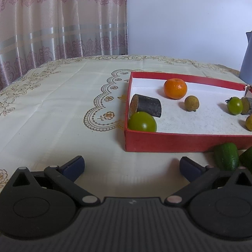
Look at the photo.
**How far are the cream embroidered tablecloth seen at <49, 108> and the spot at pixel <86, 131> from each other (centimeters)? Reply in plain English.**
~11.4 cm

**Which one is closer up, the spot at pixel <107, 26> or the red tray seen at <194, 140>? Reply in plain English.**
The red tray seen at <194, 140> sits closer.

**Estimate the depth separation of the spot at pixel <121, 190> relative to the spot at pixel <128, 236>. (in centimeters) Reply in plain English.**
Depth difference is 9.3 cm.

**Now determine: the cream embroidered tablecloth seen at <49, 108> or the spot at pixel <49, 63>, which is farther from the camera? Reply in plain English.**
My answer is the spot at pixel <49, 63>.

